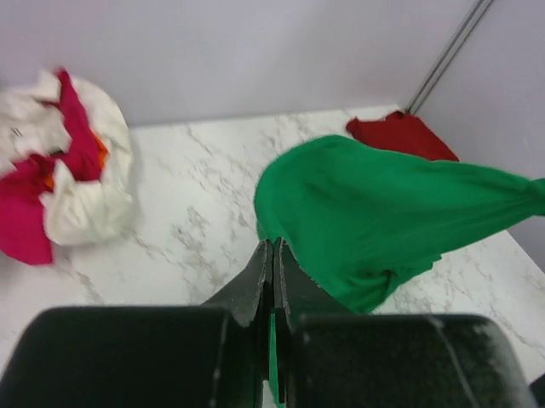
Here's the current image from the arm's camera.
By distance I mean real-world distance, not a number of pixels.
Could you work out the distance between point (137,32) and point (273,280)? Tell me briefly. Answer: The distance is about 0.585 metres.
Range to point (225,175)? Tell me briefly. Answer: Around 0.661 metres.
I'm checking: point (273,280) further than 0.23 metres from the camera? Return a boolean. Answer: False
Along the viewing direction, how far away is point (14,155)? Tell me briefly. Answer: That's 0.435 metres.
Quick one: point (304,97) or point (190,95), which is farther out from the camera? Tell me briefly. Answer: That would be point (304,97).
